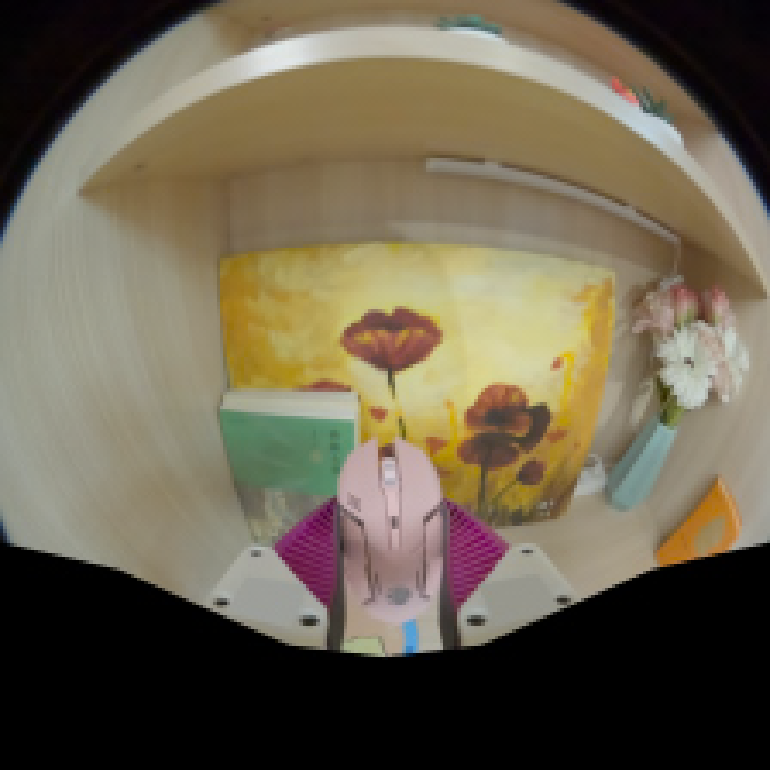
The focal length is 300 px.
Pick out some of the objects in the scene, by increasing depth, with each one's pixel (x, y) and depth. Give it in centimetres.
1. white light bar: [452, 166]; 24.3 cm
2. yellow flower painting: [493, 362]; 32.7 cm
3. green book: [287, 452]; 33.0 cm
4. white power adapter: [592, 479]; 44.6 cm

